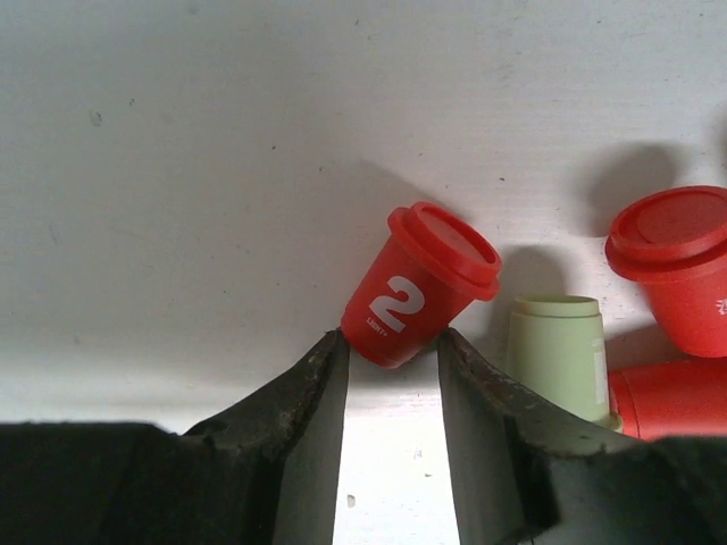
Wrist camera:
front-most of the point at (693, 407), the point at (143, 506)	The point at (143, 506).
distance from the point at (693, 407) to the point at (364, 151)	4.8 inches.
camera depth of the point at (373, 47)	5.1 inches.
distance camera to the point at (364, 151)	5.4 inches.
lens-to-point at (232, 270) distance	5.8 inches.
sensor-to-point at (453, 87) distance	5.2 inches.
